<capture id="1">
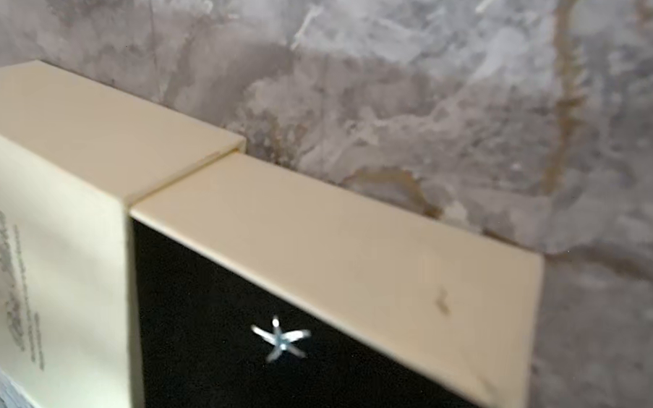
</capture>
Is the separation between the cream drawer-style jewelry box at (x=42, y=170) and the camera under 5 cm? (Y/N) N
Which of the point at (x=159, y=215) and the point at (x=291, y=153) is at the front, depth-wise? The point at (x=159, y=215)
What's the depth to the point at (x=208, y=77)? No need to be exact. About 10 cm
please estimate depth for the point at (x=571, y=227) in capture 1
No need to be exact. About 8 cm
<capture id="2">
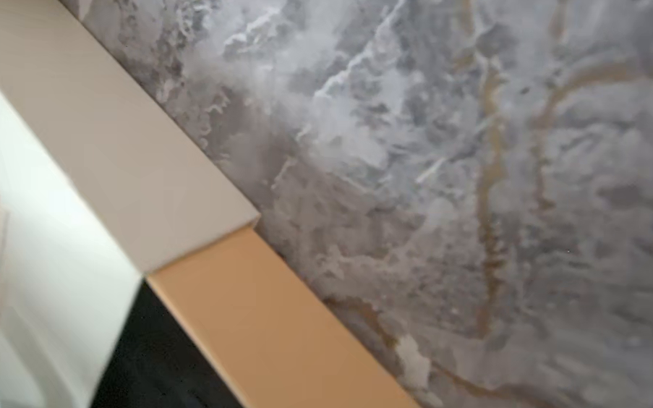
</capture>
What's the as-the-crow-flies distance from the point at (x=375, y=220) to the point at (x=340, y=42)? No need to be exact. About 3 cm
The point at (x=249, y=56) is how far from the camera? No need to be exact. About 10 cm
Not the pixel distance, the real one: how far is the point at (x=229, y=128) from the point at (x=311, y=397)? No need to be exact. About 6 cm
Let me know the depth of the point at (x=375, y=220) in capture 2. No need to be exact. About 10 cm
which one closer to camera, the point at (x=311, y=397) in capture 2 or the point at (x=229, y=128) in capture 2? The point at (x=311, y=397) in capture 2
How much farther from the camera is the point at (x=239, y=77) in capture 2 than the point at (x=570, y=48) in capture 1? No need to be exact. 3 cm
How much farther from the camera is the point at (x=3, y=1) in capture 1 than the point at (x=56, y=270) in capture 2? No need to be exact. 3 cm
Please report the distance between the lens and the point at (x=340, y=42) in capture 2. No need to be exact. About 9 cm
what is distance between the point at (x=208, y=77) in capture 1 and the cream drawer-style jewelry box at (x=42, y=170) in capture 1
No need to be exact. About 4 cm
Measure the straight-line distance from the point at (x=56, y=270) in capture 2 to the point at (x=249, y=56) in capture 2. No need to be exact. About 6 cm
